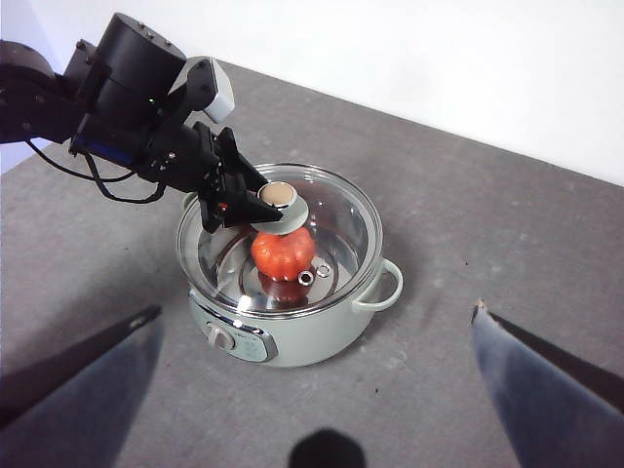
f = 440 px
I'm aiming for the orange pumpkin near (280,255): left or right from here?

left

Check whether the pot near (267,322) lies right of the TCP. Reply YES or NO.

NO

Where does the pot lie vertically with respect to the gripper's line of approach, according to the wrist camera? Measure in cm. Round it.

down 18 centimeters

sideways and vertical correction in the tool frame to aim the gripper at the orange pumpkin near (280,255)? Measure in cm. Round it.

left 5 centimeters, down 15 centimeters

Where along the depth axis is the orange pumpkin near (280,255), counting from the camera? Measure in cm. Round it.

54 centimeters

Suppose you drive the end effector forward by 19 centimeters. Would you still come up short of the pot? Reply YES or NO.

YES

